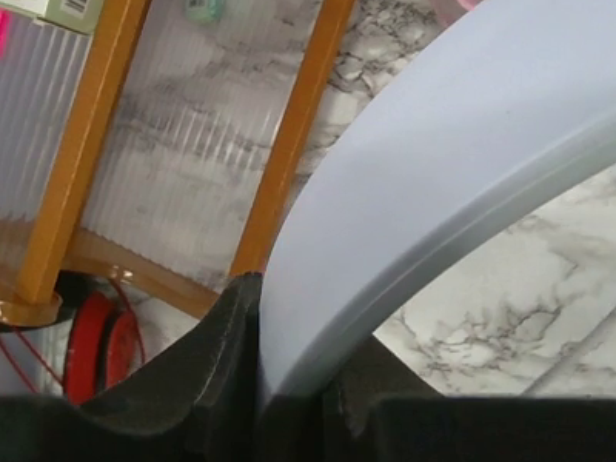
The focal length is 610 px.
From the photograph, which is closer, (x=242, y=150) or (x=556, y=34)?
(x=556, y=34)

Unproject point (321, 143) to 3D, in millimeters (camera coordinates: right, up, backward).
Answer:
(9, 61, -419)

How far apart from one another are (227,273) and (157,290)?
0.051m

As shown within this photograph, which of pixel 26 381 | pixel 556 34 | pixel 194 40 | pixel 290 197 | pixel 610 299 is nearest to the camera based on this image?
pixel 556 34

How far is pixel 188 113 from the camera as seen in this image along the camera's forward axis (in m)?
0.463

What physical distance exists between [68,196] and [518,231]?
0.255m

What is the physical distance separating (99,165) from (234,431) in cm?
44.7

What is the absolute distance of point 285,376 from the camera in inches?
3.29

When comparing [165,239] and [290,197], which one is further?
[165,239]

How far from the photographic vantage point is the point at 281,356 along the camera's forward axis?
0.281 ft

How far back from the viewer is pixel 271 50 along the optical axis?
435 millimetres

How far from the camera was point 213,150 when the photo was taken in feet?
1.485

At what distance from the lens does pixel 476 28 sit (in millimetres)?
73

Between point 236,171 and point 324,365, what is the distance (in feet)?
1.212

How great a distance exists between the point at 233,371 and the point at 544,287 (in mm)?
308

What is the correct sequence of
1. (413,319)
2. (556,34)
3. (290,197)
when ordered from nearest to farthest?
1. (556,34)
2. (413,319)
3. (290,197)

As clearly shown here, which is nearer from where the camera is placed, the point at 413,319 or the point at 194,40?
the point at 413,319

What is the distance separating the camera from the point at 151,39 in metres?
0.474

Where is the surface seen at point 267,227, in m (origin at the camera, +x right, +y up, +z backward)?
(-0.027, 0.003, -0.406)

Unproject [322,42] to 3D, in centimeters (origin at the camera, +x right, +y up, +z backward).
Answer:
(1.0, 12.4, -39.5)

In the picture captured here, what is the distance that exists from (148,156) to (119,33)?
19.3 centimetres

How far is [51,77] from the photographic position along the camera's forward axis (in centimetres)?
31.5

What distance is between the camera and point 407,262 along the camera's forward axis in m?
0.066
